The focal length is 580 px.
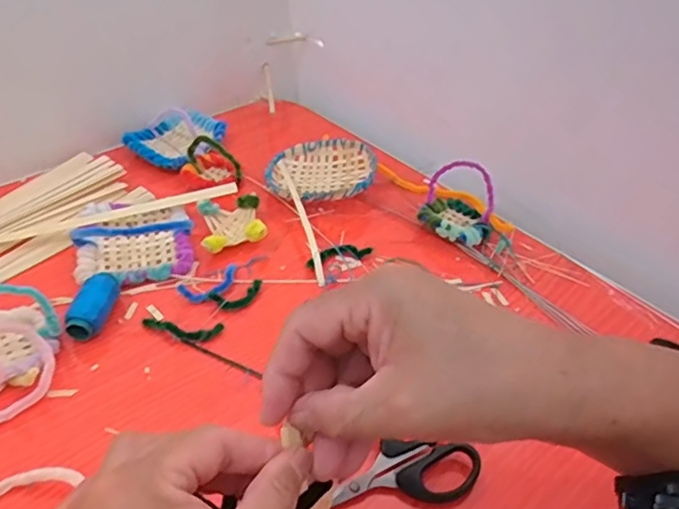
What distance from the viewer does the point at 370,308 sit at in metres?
0.233

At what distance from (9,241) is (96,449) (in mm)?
220

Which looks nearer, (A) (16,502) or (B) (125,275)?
(A) (16,502)

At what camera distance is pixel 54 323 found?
41.2 centimetres

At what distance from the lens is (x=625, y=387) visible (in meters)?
0.220

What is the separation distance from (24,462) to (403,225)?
359 mm

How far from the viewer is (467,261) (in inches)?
20.34

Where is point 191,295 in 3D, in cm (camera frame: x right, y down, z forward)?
(-11.7, 3.2, 46.0)

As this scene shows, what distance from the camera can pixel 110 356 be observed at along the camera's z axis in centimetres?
41.7

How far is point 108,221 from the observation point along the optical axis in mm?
524

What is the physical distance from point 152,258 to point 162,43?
0.862ft

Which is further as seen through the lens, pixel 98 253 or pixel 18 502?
pixel 98 253

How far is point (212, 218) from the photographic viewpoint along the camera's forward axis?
20.73 inches

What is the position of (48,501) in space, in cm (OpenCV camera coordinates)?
(-16.8, 14.3, 33.8)

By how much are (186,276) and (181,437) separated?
0.268 m

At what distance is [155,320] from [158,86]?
0.308 metres

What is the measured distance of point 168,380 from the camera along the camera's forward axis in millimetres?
405

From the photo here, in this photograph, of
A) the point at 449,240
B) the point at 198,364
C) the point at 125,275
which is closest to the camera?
the point at 198,364

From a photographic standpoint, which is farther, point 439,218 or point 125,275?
point 439,218

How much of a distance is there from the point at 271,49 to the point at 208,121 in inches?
6.73

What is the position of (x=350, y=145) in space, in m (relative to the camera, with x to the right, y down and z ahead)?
(0.012, -0.114, 0.613)

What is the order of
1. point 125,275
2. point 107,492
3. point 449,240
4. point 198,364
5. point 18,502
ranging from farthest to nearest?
point 449,240 → point 125,275 → point 198,364 → point 18,502 → point 107,492

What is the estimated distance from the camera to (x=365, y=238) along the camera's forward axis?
1.795ft
